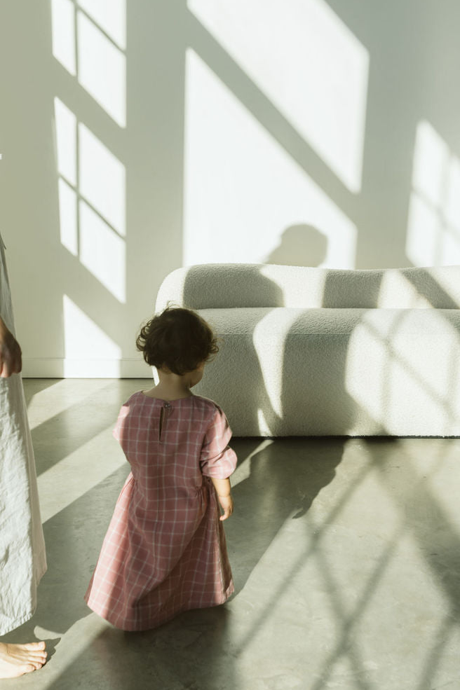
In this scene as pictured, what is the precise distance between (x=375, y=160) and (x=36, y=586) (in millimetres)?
3107

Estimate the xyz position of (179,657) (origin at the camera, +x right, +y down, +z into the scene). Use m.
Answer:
(-0.11, 0.70, 1.68)

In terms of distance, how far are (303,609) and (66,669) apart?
0.59 metres

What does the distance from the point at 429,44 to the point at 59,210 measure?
2055mm

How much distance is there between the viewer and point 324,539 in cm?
226

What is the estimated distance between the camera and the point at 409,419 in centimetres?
311

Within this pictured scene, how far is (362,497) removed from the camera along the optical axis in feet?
8.46

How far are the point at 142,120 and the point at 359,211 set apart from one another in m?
1.21

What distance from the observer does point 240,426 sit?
309 centimetres

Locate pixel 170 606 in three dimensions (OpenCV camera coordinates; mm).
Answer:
(-145, 638, 1838)

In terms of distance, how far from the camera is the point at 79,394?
12.6 feet

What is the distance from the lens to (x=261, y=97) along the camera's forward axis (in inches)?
158

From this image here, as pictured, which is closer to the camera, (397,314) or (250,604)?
(250,604)

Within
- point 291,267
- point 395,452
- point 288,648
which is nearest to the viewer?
point 288,648

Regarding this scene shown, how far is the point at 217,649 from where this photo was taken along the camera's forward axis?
171 centimetres

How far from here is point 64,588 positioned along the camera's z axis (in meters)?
1.98

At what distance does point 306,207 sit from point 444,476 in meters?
1.83

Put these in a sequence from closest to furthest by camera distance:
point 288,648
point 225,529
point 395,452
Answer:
point 288,648 < point 225,529 < point 395,452

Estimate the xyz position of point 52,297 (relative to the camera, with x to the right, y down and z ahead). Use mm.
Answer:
(-947, -251, 4124)

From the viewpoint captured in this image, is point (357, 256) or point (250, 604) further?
point (357, 256)

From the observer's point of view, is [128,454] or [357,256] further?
[357,256]

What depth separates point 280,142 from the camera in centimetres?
404

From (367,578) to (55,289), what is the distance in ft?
8.60
